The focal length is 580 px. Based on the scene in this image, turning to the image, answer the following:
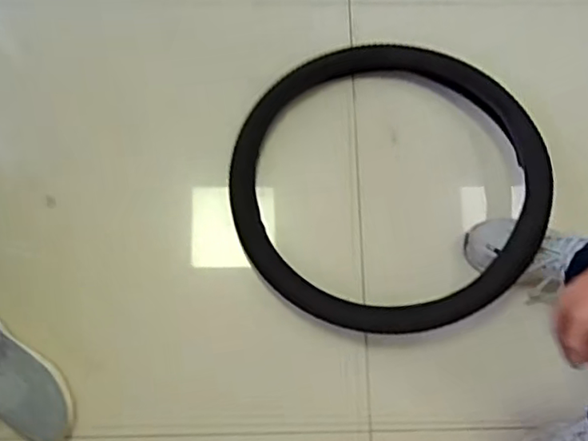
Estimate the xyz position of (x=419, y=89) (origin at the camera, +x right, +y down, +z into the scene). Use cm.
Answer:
(22.5, -23.5, 105.4)

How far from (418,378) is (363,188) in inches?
13.40

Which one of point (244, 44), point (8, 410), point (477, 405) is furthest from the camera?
point (244, 44)

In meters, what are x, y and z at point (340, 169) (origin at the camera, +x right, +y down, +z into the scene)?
(0.083, -0.090, 1.042)

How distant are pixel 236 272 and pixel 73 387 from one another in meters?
0.334

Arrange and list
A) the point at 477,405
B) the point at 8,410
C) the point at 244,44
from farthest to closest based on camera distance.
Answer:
the point at 244,44
the point at 477,405
the point at 8,410

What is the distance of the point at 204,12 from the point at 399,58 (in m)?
0.373

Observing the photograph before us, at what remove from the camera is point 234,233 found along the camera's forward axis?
3.363ft

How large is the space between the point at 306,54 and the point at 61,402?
777mm

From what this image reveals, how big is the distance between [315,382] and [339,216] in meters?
0.288

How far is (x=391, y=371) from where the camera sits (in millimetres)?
973

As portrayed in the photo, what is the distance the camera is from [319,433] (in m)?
0.945

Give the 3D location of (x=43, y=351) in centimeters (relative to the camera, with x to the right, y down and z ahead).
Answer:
(-40.7, 21.4, 92.9)

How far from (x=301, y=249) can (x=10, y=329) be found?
49.3cm

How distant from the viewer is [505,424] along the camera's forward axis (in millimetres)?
953

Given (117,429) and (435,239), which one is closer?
(117,429)

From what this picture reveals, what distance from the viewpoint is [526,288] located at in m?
0.984

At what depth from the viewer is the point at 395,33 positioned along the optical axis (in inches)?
45.99

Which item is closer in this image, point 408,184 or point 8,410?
point 8,410

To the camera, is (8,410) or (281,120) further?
(281,120)

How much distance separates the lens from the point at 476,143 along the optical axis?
40.35 inches

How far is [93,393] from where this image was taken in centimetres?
93.6

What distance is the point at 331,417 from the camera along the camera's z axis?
954 mm
